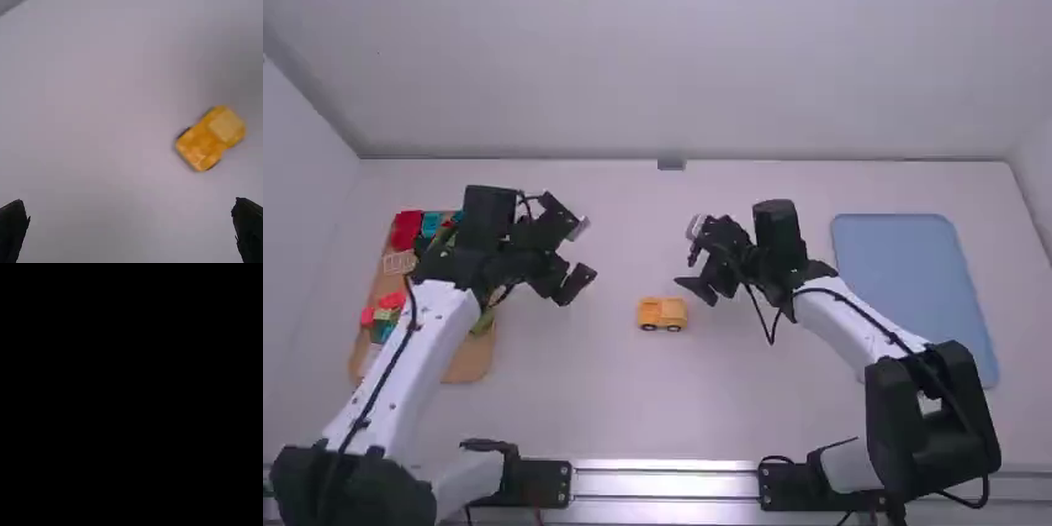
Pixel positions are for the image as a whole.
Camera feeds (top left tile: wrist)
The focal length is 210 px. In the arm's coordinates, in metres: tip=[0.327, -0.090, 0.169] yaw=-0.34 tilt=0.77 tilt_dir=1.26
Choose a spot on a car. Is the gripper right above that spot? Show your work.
Car: pixel (207, 139)
Spot straight below the gripper: (135, 205)
Gap right in the image ≈ 0.099 m
Gap up in the image ≈ 0.084 m
Image right, in the arm's axes = (cos(yaw), sin(yaw)) = (cos(-0.34), sin(-0.34)) = (0.943, -0.333)
Image up, in the arm's axes = (-sin(yaw), cos(yaw)) = (0.333, 0.943)
Move = gap right · image right + gap up · image up = 0.099 · (0.943, -0.333) + 0.084 · (0.333, 0.943) = (0.121, 0.046) m
Target = tip + move = (0.327, -0.090) + (0.121, 0.046) = (0.448, -0.044) m
Distance to move = √(0.121² + 0.046²) = 0.129 m
Lined up (within 0.02 m)? 0.129 ≥ 0.02, so no
